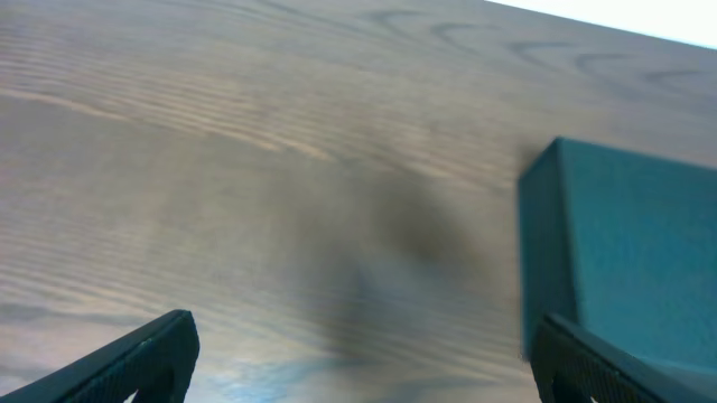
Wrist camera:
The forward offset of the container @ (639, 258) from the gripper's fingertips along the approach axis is six inches.
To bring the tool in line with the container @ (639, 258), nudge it right.
